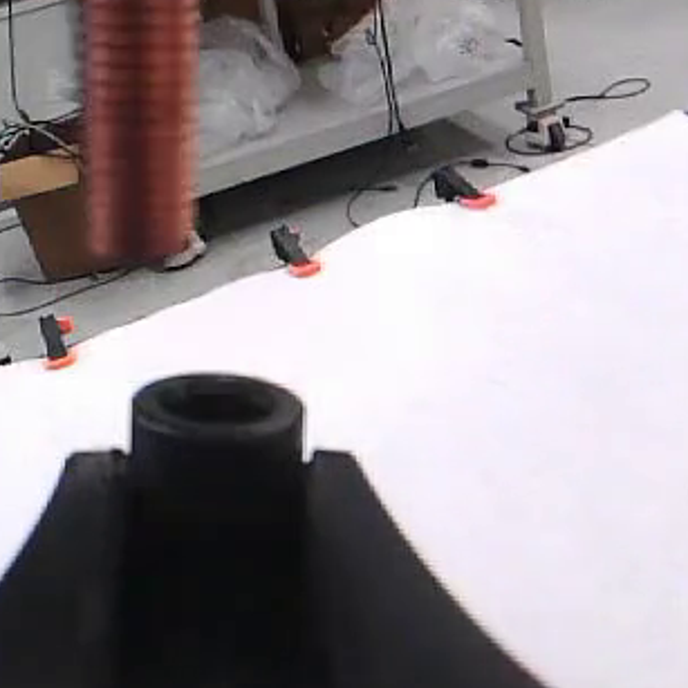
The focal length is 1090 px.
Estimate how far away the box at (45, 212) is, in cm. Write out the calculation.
Actual size ≈ 36.6 cm
Endpoints: (25, 140), (64, 278)
Size in the image = √((64 − 25)² + (278 − 140)²) = 143 px
Depth = focal length × actual size / size in the image = 1090 × 36.6 / 143 = 279.0 cm
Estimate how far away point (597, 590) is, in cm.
41.6
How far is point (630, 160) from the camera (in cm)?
74.8
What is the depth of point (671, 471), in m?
0.47
